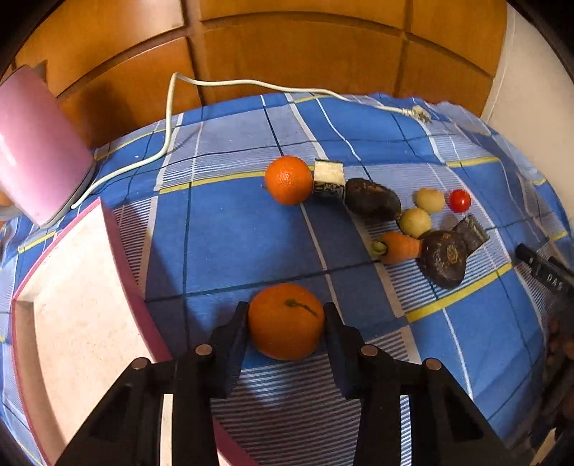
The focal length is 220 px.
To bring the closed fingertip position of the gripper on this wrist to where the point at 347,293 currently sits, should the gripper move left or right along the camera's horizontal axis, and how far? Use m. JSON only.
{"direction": "right", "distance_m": 0.040}

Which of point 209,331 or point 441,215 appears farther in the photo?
point 441,215

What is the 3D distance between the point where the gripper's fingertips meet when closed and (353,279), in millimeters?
49

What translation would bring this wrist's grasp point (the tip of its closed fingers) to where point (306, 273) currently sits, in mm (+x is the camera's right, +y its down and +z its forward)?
(14, -19, 14)

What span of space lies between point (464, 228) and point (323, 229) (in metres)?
0.117

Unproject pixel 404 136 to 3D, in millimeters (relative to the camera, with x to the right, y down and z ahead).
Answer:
(160, -152, 236)

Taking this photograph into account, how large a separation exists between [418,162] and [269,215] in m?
0.195

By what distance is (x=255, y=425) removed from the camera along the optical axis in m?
0.092

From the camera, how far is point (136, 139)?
0.825 feet

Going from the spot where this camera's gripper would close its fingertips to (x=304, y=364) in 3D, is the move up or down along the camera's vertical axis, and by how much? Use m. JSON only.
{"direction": "down", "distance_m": 0.030}

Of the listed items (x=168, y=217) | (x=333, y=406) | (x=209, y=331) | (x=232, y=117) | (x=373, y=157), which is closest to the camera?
(x=333, y=406)

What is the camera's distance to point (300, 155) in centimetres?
21.4

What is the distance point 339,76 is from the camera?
12.05 inches

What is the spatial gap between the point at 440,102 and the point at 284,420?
25.78 inches

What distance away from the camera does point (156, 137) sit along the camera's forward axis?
24.7 cm

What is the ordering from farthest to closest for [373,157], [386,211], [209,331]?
[373,157], [386,211], [209,331]

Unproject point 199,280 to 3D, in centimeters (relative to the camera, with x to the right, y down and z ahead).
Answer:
(-5.8, 2.1, 14.0)

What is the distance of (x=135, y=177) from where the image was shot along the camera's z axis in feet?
0.661

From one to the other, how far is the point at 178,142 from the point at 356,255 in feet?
0.820

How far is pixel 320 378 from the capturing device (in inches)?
4.24

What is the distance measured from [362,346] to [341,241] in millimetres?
92

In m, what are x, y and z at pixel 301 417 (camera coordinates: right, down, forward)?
(0.009, 0.092, 0.095)

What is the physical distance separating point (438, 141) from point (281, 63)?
0.909 ft

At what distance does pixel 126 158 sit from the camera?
0.229m

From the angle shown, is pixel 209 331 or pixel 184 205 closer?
pixel 209 331

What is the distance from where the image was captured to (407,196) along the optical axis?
185mm

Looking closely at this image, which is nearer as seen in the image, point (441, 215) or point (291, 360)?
point (291, 360)
